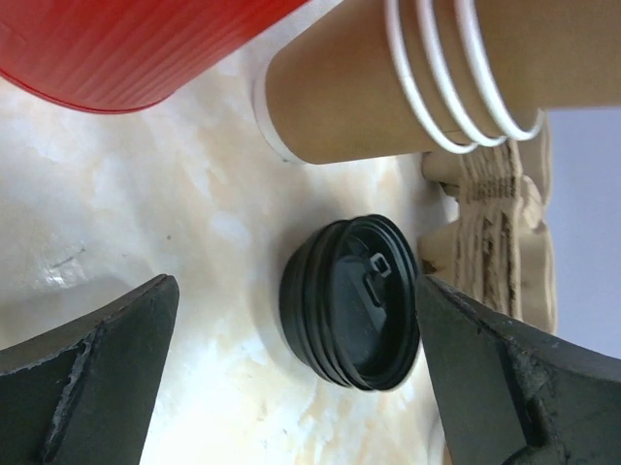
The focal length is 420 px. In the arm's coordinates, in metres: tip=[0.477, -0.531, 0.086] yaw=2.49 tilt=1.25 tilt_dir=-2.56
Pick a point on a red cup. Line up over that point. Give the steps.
Red cup: pixel (104, 55)
Spot straight below the gripper: (207, 295)
Gap right in the image ≈ -0.072 m
Gap up in the image ≈ 0.061 m
Image right, in the arm's axes = (cos(yaw), sin(yaw)) = (cos(2.49), sin(2.49)) = (-0.795, 0.606)
Image up, in the arm's axes = (-sin(yaw), cos(yaw)) = (-0.606, -0.795)
Move = gap right * image right + gap up * image up = -0.072 * (-0.795, 0.606) + 0.061 * (-0.606, -0.795) = (0.020, -0.092) m
New position = tip + move = (0.477, -0.531) + (0.020, -0.092) = (0.497, -0.623) m
Distance to move = sqrt(0.020^2 + (-0.092)^2) = 0.094 m
Lined up to begin with (within 0.02 m)? 0.094 >= 0.02, so no
